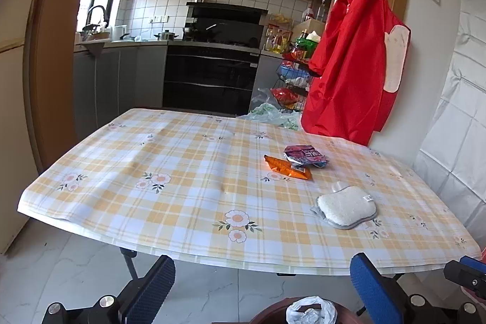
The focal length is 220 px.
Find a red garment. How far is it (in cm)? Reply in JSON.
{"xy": [349, 104], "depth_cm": 71.0}
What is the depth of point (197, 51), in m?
1.65
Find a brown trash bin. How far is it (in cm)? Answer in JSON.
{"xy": [267, 322], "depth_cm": 32.9}
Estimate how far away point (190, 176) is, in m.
0.41
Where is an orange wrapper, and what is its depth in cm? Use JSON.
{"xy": [281, 166], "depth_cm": 50.0}
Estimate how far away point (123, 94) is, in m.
1.57
